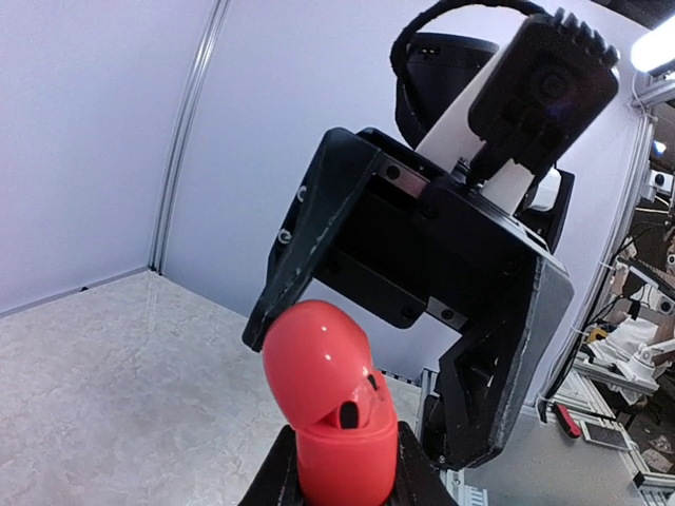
- Give me the range from the camera to the surface at [49, 119].
[A] 48.4 cm
[B] 28.5 cm
- [A]
- Camera distance of the surface at [41, 132]?
[A] 98.3 cm
[B] 47.9 cm
[C] 201.6 cm
[D] 23.4 cm
- [B]
- Let me know the depth of the surface at [73, 298].
[A] 260.7 cm
[B] 99.2 cm
[C] 61.2 cm
[D] 160.8 cm
- [C]
